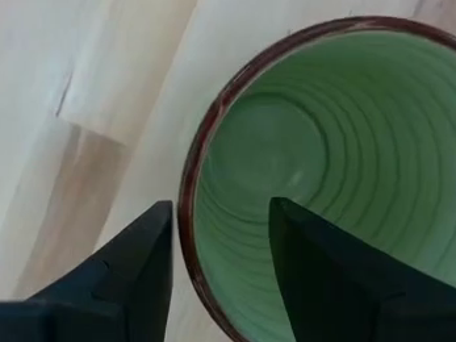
How far to the side of the end effector does the green mug at (367, 124) lie in mm? -> My estimate is 56 mm right.
How far ahead, along the approach direction, is the green mug at (367, 124) from the gripper fingers in mm? -> The green mug at (367, 124): 48 mm.
Estimate the vertical offset, in the gripper frame, from the end-effector axis to the green mug at (367, 124). In mm, please. -> 10 mm up in the tool frame.
